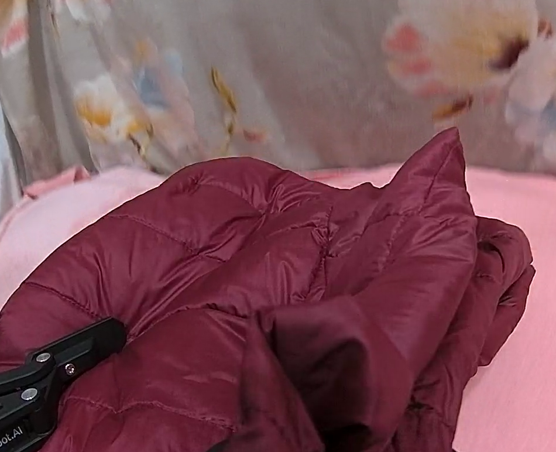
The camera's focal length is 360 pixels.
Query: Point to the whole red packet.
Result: no whole red packet in this image
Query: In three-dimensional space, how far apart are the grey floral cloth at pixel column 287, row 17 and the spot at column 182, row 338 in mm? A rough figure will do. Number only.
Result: 373
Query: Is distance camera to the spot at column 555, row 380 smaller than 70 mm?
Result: no
